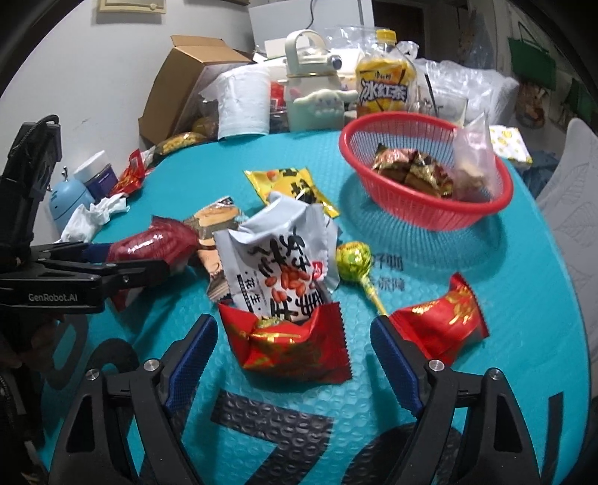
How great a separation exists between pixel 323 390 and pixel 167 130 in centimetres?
53.5

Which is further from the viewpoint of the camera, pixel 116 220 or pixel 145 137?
pixel 145 137

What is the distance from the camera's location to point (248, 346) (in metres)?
0.101

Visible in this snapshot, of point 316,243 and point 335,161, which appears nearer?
point 316,243

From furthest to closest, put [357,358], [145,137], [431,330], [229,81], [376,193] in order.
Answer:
[145,137], [229,81], [376,193], [357,358], [431,330]

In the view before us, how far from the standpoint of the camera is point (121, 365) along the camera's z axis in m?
0.131

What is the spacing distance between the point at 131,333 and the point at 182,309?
0.186 feet

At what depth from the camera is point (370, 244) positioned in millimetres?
184

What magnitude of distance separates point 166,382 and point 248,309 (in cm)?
7.6

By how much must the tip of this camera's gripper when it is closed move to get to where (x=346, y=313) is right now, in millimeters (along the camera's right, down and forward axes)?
(33, 3, 17)

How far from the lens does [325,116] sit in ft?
0.949

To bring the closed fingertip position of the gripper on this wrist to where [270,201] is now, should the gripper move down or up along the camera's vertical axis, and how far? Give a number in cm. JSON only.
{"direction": "up", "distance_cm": 7.7}

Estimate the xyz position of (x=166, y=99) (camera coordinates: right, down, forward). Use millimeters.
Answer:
(-260, -319, 337)

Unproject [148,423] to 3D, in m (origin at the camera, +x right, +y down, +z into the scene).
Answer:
(-0.041, 0.048, 0.042)

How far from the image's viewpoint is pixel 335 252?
0.494 ft

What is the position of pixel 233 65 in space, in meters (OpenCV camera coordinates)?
(-0.138, -0.433, 0.378)

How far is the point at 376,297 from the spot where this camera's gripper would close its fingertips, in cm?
5.4

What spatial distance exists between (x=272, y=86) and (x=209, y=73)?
0.471 ft

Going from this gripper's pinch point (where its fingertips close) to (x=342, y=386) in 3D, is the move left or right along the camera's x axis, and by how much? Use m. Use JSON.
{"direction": "right", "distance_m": 0.027}

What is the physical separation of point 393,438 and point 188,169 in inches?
15.69

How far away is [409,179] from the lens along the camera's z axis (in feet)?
0.622

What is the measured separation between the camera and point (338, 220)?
0.207 metres

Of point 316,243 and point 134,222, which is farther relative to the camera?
point 134,222

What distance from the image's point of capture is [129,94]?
0.330 metres

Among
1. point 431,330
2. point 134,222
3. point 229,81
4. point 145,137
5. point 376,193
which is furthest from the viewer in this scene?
point 145,137

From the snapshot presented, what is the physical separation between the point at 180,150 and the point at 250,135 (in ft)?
0.533

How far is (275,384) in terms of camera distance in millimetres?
121
